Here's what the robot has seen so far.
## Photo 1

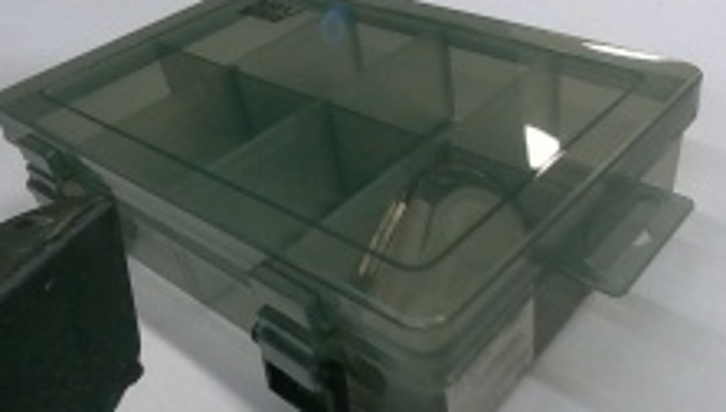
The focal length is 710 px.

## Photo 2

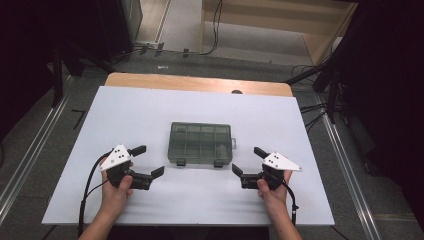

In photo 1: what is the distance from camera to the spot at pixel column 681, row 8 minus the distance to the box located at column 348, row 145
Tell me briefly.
10.8 centimeters more distance.

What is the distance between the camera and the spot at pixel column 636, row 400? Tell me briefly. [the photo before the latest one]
I'd estimate 17.2 centimeters.

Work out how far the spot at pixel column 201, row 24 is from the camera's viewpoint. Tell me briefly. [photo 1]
Looks like 29.3 centimeters.

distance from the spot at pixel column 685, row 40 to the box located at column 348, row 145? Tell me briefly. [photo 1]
Close to 18.2 centimeters.

